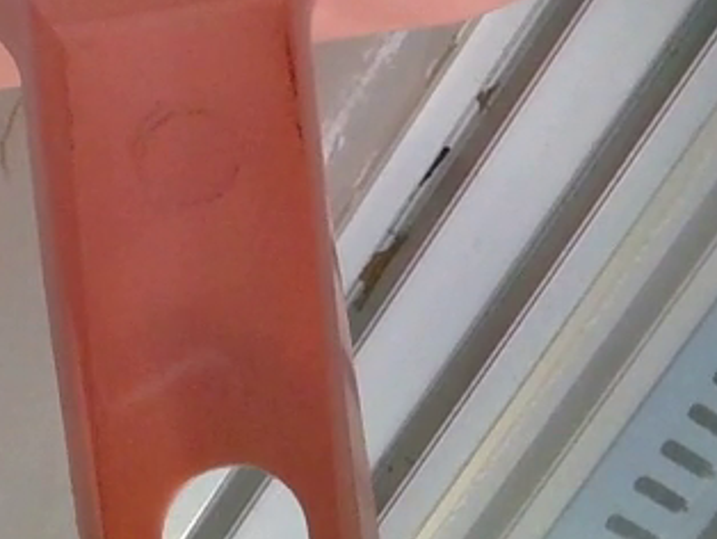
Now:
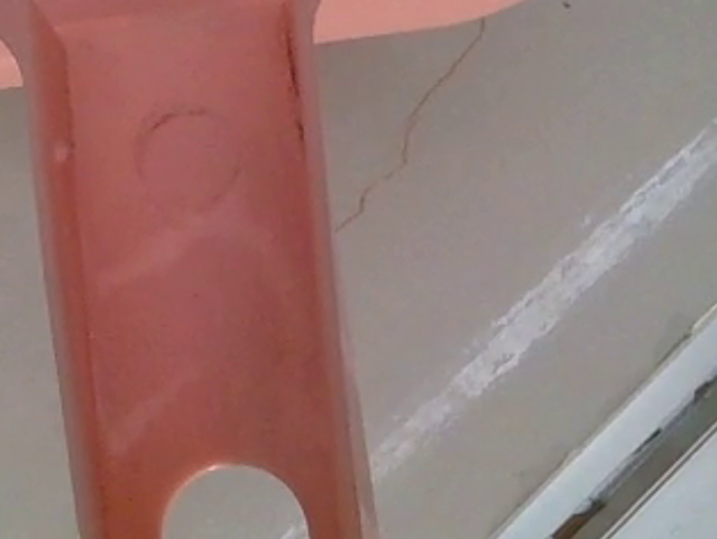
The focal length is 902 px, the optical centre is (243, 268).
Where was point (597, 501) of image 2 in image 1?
[398, 234]
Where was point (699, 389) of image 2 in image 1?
[481, 96]
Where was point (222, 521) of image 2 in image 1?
[18, 349]
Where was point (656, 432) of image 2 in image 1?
[444, 152]
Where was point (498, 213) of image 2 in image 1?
out of view
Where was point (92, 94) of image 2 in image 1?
moved
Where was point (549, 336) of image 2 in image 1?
hidden
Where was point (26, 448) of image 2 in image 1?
out of view
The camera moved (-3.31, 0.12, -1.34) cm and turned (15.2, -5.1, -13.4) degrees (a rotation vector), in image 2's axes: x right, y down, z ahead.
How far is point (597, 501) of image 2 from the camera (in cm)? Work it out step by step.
Same point in image 1: (398, 234)
Lens distortion: small
Without the rotation = (398, 234) rotated by (-15.2, 5.1, 13.4) degrees = (463, 526)
Shift in x = 463 - 597 = -134 px
Pixels from centre = 463 - 243 = 220 px
Depth = (focal length * move right - pixels from centre * move ahead) / shift = (902 * (-3.31) - 220 * (-1.34)) / (-134) = (-2985.62 - (-294.8)) / (-134) = -2690.82 / (-134) = 20.1 cm
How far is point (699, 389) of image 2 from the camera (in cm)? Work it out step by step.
Same point in image 1: (481, 96)
Lens distortion: small
Without the rotation = (481, 96) rotated by (-15.2, 5.1, 13.4) degrees = (573, 405)
Shift in x = 573 - 699 = -126 px
Pixels from centre = 573 - 243 = 330 px
Depth = (focal length * move right - pixels from centre * move ahead) / shift = (902 * (-3.31) - 330 * (-1.34)) / (-126) = (-2985.62 - (-442.2)) / (-126) = -2543.42 / (-126) = 20.2 cm
